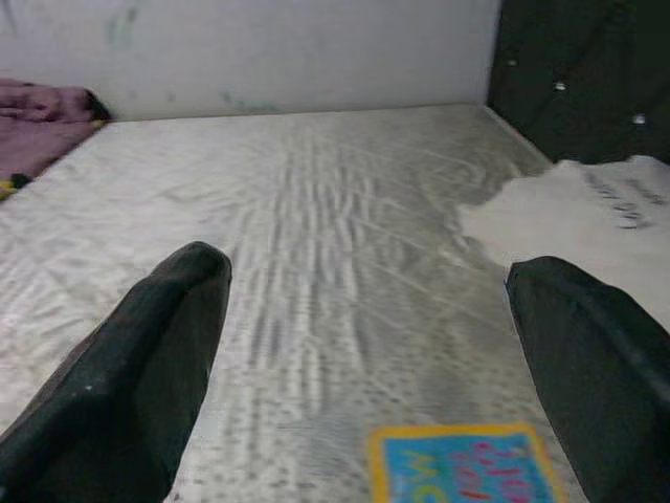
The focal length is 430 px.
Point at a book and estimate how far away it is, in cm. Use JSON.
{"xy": [461, 465], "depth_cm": 44.8}
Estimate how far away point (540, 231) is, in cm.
59.0
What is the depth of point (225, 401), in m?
0.523
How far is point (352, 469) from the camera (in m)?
0.450
